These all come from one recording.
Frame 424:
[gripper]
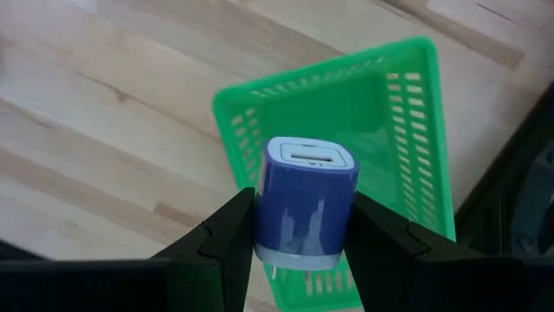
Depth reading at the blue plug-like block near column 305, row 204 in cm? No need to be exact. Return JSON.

{"answer_cm": 8}

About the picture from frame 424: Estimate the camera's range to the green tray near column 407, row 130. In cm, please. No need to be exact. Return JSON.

{"answer_cm": 19}

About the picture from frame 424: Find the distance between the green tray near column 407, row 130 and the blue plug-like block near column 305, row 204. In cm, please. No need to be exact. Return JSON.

{"answer_cm": 14}

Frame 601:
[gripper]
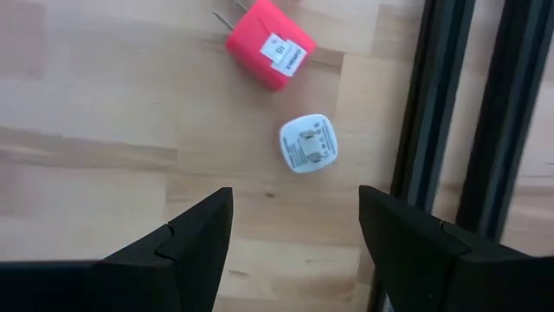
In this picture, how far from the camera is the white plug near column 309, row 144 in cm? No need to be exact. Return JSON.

{"answer_cm": 15}

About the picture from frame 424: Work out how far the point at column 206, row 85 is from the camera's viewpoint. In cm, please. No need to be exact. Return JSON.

{"answer_cm": 20}

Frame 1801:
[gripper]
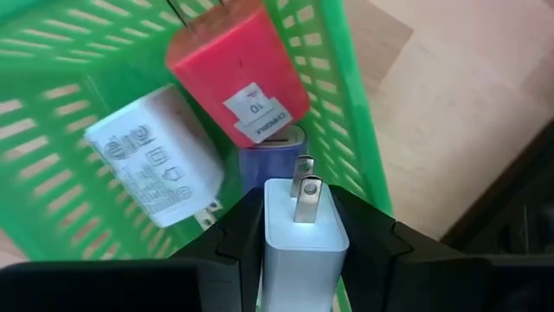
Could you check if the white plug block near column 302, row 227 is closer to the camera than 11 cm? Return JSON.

{"answer": true}

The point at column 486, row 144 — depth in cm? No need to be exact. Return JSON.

{"answer_cm": 14}

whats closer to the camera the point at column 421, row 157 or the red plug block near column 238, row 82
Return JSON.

{"answer": "red plug block near column 238, row 82"}

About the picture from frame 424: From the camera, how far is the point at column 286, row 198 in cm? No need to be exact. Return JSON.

{"answer_cm": 8}

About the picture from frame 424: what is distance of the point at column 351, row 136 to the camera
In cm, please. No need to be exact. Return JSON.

{"answer_cm": 21}

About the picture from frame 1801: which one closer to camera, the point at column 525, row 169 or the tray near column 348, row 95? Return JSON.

{"answer": "tray near column 348, row 95"}

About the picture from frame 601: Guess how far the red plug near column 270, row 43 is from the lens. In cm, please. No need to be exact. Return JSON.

{"answer_cm": 15}

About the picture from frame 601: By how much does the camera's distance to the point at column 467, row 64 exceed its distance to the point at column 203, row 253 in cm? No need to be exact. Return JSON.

{"answer_cm": 12}

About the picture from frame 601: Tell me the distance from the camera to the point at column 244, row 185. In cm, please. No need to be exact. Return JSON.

{"answer_cm": 19}

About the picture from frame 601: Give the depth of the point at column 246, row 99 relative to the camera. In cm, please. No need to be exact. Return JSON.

{"answer_cm": 18}

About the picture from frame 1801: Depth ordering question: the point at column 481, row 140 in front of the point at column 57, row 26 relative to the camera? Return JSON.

{"answer": false}

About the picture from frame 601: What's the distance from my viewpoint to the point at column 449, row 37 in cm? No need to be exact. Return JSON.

{"answer_cm": 17}

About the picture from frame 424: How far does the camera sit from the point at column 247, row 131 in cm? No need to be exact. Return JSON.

{"answer_cm": 19}

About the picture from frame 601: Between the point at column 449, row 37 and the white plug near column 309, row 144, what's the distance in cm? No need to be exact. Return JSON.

{"answer_cm": 11}

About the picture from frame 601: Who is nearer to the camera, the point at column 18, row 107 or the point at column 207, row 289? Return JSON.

{"answer": "point at column 207, row 289"}

